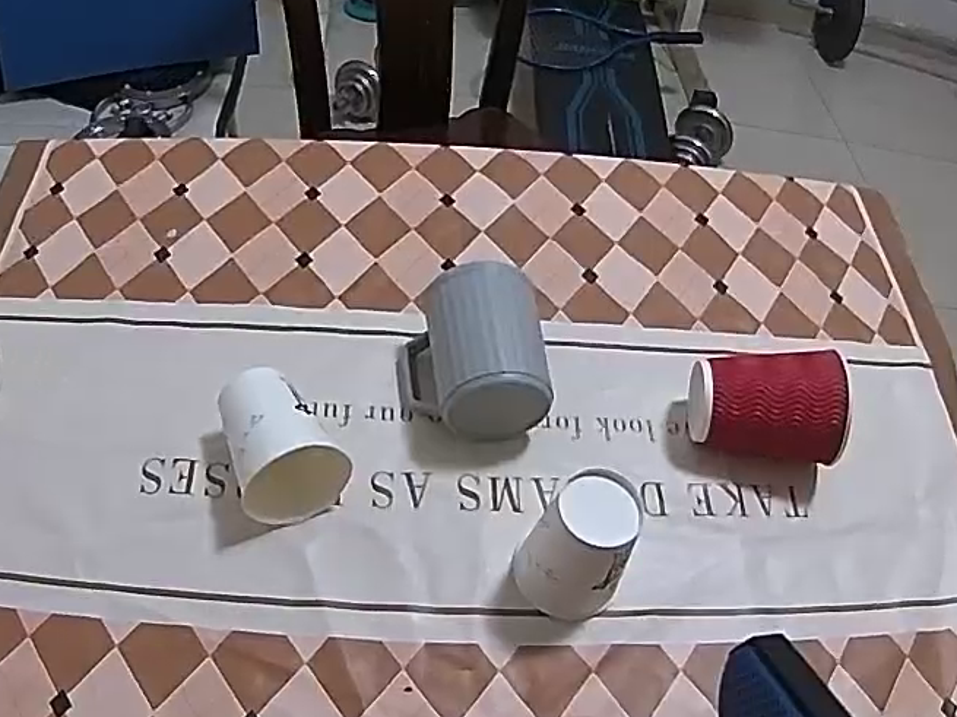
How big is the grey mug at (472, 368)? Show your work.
Actual size: about 12.2 cm
Opposite edges: (456, 267), (485, 440)
Apparent size = sqrt((485 - 456)^2 + (440 - 267)^2) = 175 px
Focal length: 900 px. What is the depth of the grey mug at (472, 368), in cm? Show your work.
Distance from the camera = focal length * actual size / apparent size = 900 * 12.2 / 175 = 62.7 cm
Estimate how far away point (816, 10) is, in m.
2.343
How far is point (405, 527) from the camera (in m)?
0.593
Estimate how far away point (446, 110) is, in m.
1.358
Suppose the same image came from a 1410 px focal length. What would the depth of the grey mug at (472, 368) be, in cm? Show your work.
Distance from the camera = focal length * actual size / apparent size = 1410 * 12.2 / 175 = 98.3 cm
